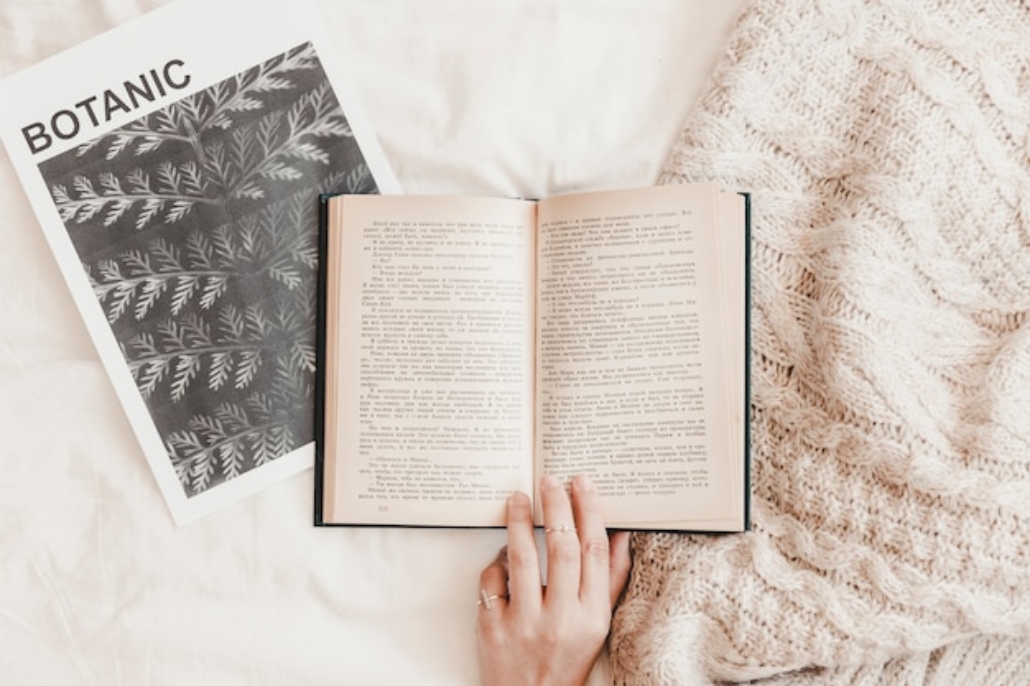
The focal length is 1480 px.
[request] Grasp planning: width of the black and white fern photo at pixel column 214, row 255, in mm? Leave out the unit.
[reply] 150
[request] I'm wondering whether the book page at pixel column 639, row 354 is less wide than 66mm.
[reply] no
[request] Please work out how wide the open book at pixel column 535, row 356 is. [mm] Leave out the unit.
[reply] 260
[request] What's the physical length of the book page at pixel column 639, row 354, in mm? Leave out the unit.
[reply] 204
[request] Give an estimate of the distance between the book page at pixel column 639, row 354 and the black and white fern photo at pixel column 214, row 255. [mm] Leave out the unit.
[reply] 271
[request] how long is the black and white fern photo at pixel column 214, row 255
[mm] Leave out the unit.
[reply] 255
